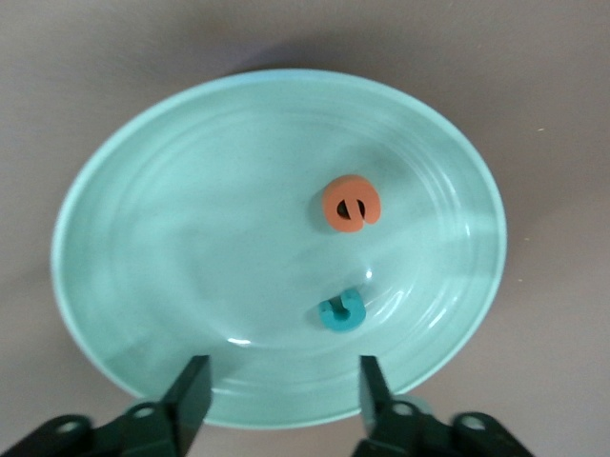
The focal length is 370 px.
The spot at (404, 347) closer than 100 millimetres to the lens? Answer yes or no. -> No.
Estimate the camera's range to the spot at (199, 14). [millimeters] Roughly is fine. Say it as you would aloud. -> One hundred twenty-eight millimetres.
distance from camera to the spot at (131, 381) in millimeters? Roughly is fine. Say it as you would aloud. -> One hundred seventy-nine millimetres.
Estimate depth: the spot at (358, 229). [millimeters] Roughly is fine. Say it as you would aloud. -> One hundred sixty-six millimetres.
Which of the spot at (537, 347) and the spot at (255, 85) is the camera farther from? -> The spot at (537, 347).
